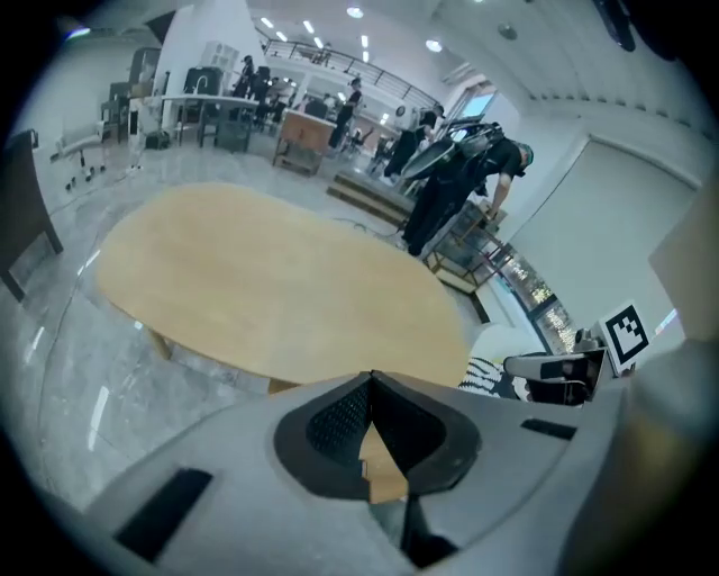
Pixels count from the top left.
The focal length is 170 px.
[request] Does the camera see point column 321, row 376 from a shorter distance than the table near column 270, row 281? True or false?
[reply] True.
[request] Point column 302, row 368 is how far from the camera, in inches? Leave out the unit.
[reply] 8.7
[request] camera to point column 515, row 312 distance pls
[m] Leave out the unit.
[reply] 1.276
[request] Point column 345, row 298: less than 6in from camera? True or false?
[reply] False.
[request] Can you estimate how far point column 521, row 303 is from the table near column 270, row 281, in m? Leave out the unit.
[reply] 2.198
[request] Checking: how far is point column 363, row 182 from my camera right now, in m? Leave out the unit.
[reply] 2.237
